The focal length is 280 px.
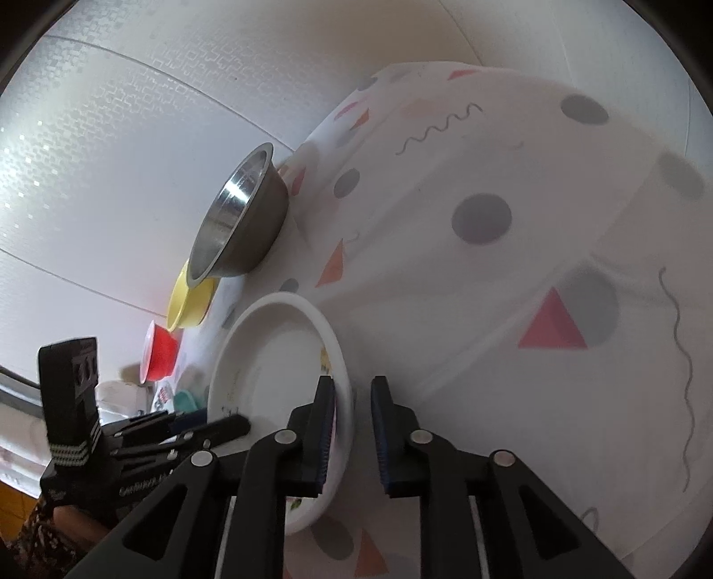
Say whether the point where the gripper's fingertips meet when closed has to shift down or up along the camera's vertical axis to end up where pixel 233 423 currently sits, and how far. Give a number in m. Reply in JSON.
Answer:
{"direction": "down", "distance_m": 0.045}

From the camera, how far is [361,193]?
187 mm

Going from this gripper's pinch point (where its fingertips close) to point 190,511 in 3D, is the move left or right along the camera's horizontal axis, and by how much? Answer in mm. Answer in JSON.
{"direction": "left", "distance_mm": 42}

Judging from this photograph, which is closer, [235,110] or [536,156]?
[536,156]

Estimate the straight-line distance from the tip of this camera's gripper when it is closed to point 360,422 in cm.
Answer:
2.1

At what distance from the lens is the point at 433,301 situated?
0.12 meters

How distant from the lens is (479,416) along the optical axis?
92 millimetres

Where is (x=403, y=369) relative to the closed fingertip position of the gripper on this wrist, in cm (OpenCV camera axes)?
(2.2, -0.8, -0.7)

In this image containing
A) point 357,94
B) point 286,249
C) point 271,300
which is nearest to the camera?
point 271,300

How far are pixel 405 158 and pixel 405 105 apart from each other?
8.1 centimetres

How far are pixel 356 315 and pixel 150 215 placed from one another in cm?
43.1

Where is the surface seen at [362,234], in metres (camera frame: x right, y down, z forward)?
(0.006, -0.048, 0.172)

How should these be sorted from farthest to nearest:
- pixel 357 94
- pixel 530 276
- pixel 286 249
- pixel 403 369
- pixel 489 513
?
pixel 357 94, pixel 286 249, pixel 403 369, pixel 530 276, pixel 489 513

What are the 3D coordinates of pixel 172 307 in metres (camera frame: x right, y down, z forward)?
(-0.291, -0.002, 0.374)

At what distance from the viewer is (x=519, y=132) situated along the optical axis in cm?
11.1

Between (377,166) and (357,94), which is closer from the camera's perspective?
(377,166)

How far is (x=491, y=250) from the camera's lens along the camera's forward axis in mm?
109

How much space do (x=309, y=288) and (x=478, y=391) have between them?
133 millimetres

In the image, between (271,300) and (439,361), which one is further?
(271,300)

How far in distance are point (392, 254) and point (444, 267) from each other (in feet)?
0.11

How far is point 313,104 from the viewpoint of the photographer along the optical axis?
0.34 metres

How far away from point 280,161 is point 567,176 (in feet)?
1.36

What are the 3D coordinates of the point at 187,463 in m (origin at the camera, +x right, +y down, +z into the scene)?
(-0.050, 0.047, 0.062)

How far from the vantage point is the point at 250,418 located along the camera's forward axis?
0.601 feet

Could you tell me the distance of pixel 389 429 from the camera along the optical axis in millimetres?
87

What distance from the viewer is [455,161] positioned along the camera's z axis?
137 millimetres

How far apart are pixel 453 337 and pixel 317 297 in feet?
0.33
